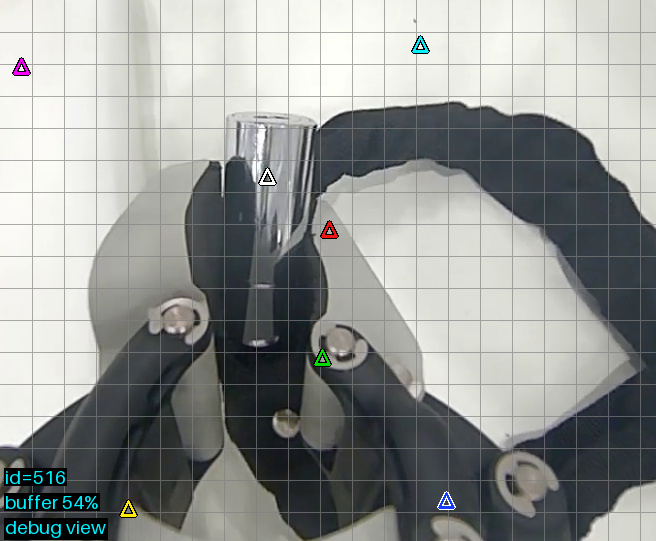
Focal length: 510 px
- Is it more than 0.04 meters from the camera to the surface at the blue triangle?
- Yep.
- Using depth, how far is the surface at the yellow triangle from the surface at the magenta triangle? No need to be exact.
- 0.14 meters.
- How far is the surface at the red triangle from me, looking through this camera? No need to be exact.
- 0.12 meters.
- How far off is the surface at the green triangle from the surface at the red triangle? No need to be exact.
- 0.04 meters.
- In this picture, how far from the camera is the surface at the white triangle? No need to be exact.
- 0.11 meters.
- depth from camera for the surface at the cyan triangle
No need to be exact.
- 0.20 meters.
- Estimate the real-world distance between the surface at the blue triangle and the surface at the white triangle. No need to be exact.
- 0.07 meters.
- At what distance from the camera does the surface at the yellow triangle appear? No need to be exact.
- 0.07 meters.
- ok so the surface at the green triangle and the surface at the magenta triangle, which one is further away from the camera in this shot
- The surface at the magenta triangle.
